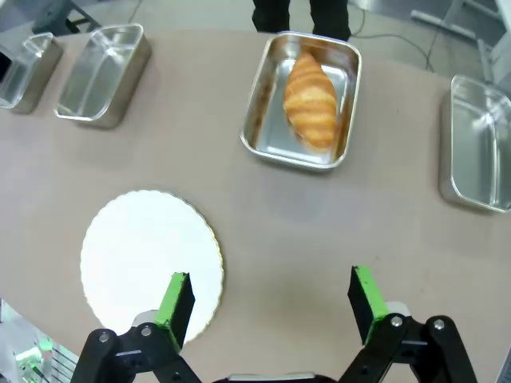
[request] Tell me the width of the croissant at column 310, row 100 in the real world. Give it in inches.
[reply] 2.6 inches
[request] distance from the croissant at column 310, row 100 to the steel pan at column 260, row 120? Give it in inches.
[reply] 2.9 inches
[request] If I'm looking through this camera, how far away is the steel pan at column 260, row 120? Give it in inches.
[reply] 14.8 inches
